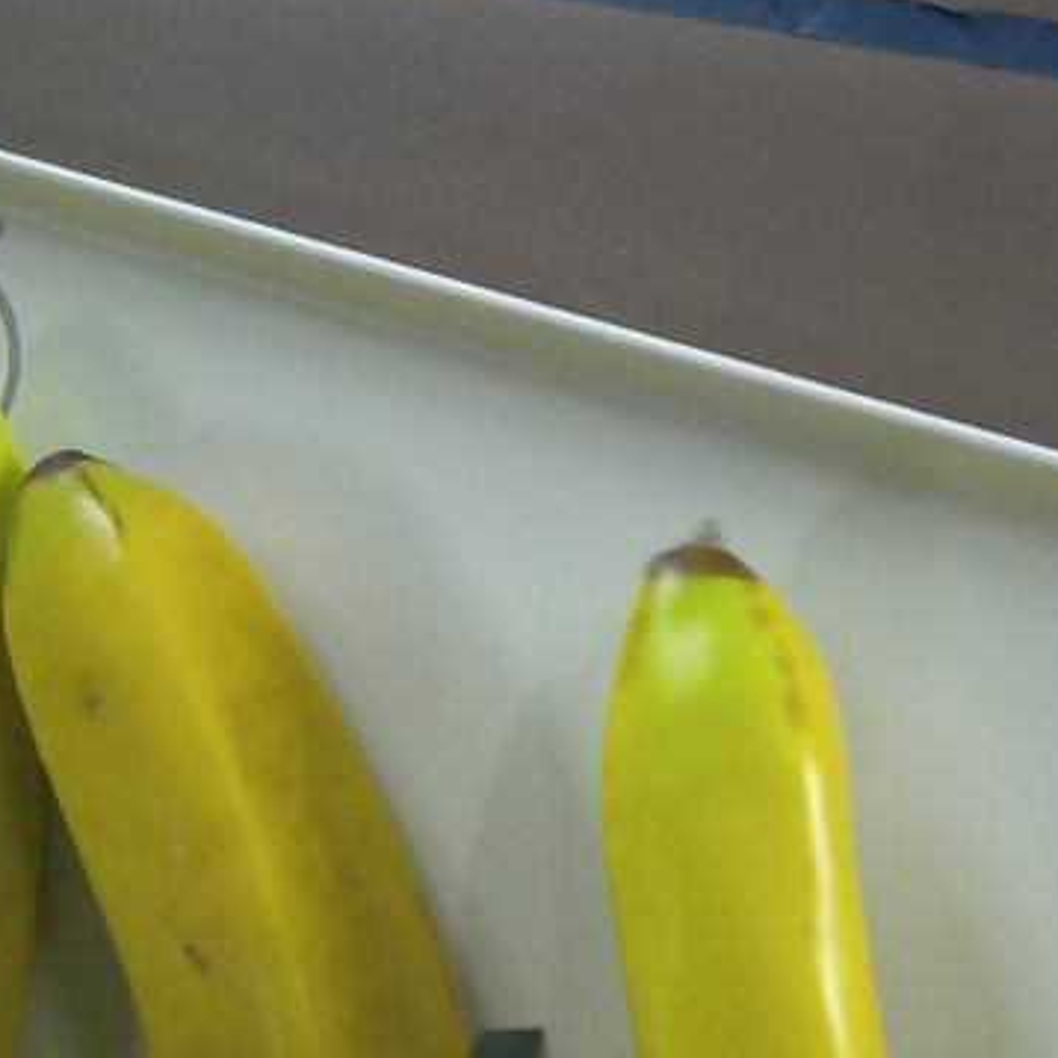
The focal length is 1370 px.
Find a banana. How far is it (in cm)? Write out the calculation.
Position in the image: (731, 867)
Edge pixels: (603, 825), (846, 791)
Size in pixels = √((846 - 603)² + (825 - 791)²) = 245 px
Physical size ≈ 3.3 cm
Depth = focal length × physical size / size in pixels = 1370 × 3.3 / 245 = 18.5 cm
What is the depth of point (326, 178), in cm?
24.7
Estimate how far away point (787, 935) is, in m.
0.169
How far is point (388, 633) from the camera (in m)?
0.229
